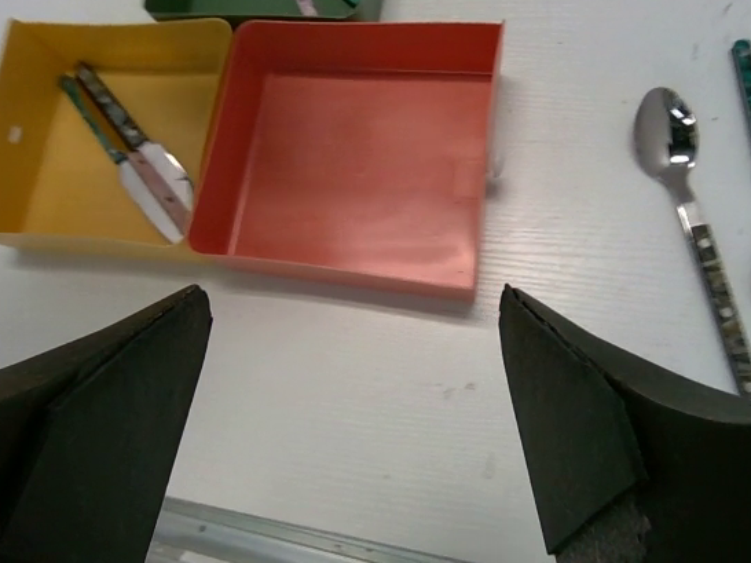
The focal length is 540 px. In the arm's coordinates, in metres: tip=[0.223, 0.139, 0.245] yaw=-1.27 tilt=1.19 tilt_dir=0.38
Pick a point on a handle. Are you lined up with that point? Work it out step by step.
Handle: at (743, 52)
Going straight down, the gripper lands at: (436, 364)
Error right in the image ≈ 0.227 m
Error up in the image ≈ 0.215 m
Image right, in the arm's axes = (cos(yaw), sin(yaw)) = (cos(-1.27), sin(-1.27)) = (0.296, -0.955)
Image up, in the arm's axes = (-sin(yaw), cos(yaw)) = (0.955, 0.296)
Move = error right × image right + error up × image up = 0.227 × (0.296, -0.955) + 0.215 × (0.955, 0.296) = (0.273, -0.153) m
Goal = tip + move = (0.223, 0.139) + (0.273, -0.153) = (0.496, -0.014) m
Distance to move = √(0.273² + (-0.153)²) = 0.313 m
Lined up (within 0.02 m)? 0.313 ≥ 0.02, so no
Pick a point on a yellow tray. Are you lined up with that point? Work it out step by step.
Yellow tray: at (37, 187)
Going straight down, the gripper lands at: (436, 364)
Error right in the image ≈ -0.346 m
Error up in the image ≈ 0.152 m
Image right, in the arm's axes = (cos(yaw), sin(yaw)) = (cos(-1.27), sin(-1.27)) = (0.296, -0.955)
Image up, in the arm's axes = (-sin(yaw), cos(yaw)) = (0.955, 0.296)
Move = error right × image right + error up × image up = -0.346 × (0.296, -0.955) + 0.152 × (0.955, 0.296) = (0.043, 0.375) m
Goal = tip + move = (0.223, 0.139) + (0.043, 0.375) = (0.266, 0.514) m
Distance to move = √(0.043² + 0.375²) = 0.377 m
Lined up (within 0.02 m)? 0.377 ≥ 0.02, so no
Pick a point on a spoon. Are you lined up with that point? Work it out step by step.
Spoon: at (667, 136)
Going straight down, the gripper lands at: (436, 364)
Error right in the image ≈ 0.163 m
Error up in the image ≈ 0.147 m
Image right, in the arm's axes = (cos(yaw), sin(yaw)) = (cos(-1.27), sin(-1.27)) = (0.296, -0.955)
Image up, in the arm's axes = (-sin(yaw), cos(yaw)) = (0.955, 0.296)
Move = error right × image right + error up × image up = 0.163 × (0.296, -0.955) + 0.147 × (0.955, 0.296) = (0.189, -0.112) m
Goal = tip + move = (0.223, 0.139) + (0.189, -0.112) = (0.412, 0.027) m
Distance to move = √(0.189² + (-0.112)²) = 0.220 m
Lined up (within 0.02 m)? 0.220 ≥ 0.02, so no
